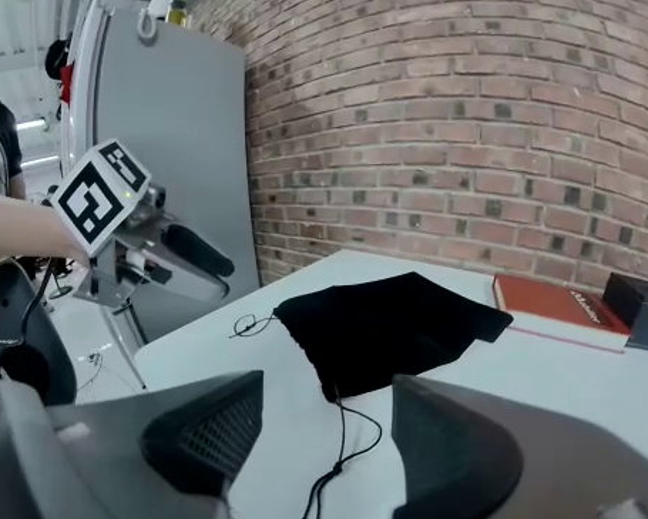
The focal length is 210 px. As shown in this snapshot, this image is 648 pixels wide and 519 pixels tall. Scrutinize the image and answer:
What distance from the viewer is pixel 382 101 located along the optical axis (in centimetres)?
49.6

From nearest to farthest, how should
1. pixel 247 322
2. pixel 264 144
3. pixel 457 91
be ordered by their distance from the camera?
pixel 247 322
pixel 457 91
pixel 264 144

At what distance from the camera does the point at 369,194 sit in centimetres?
59.7

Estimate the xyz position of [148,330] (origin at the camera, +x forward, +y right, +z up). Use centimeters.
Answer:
(52.3, -52.6, -20.5)

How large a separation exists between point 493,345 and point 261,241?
0.873 meters

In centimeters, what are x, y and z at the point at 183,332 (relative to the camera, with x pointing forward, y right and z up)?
(28.7, -21.8, -11.1)

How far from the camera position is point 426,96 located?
1.419ft

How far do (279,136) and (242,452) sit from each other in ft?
2.736

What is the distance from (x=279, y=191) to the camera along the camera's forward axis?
0.780 metres

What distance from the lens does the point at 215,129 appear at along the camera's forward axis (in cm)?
60.1

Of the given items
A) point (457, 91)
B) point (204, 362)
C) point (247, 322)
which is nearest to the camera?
point (204, 362)

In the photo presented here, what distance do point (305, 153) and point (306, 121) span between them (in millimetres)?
103

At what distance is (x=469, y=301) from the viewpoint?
0.324 m

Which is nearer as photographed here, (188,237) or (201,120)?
(188,237)

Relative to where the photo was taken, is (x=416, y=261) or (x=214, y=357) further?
(x=416, y=261)

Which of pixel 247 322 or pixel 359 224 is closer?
pixel 247 322

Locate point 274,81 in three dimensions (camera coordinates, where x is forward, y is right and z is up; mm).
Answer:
(649, -182, 642)

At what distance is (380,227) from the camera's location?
0.606 m

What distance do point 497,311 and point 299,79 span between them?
82.9 centimetres

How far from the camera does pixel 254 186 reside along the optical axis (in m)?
0.847

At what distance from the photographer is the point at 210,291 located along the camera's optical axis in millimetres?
216

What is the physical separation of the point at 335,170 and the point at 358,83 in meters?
0.262

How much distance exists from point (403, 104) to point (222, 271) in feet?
1.871
